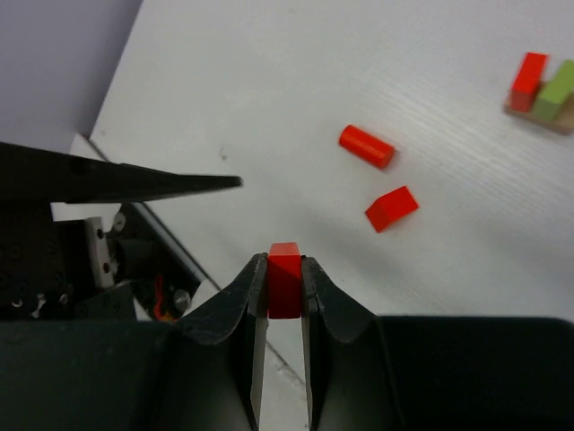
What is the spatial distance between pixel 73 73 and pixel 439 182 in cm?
58.6

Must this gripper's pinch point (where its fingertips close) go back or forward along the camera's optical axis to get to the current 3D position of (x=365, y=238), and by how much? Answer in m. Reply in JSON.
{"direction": "forward", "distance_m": 0.203}

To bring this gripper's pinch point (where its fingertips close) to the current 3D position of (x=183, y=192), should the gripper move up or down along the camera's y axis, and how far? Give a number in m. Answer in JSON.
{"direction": "up", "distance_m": 0.031}

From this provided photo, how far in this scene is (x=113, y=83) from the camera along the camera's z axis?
0.581 meters

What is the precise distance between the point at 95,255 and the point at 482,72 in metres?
0.326

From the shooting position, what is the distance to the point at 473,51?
0.984 ft

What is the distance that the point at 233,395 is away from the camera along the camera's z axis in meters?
0.062

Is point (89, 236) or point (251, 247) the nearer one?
point (89, 236)

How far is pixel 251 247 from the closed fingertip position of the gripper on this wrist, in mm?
281

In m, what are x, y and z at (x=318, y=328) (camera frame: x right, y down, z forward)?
(0.007, 0.024, 0.075)

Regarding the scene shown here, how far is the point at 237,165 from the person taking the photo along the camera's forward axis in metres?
0.438

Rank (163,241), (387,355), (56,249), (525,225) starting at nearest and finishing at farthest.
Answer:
(387,355) → (56,249) → (525,225) → (163,241)

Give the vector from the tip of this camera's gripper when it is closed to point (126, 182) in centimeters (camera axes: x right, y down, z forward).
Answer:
(-7.1, -3.5, 1.1)

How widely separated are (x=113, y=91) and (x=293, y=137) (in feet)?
1.202

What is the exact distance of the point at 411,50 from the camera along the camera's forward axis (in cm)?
32.8

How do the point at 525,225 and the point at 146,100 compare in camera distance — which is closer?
the point at 525,225

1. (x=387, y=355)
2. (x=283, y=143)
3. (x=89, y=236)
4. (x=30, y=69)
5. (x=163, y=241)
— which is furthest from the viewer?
(x=30, y=69)

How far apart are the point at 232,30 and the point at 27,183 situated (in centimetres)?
38.3

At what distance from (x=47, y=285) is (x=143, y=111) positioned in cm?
44.1

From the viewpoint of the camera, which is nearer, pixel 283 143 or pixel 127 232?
pixel 283 143

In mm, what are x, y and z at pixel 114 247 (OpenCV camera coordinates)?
(-213, 42, 441)

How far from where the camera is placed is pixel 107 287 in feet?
0.658

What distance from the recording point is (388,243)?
339 mm

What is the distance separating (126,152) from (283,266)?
511mm

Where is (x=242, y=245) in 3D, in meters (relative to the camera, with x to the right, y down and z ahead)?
(-0.051, 0.039, 0.434)

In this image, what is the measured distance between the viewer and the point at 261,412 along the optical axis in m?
0.420

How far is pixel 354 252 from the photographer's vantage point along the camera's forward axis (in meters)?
0.358
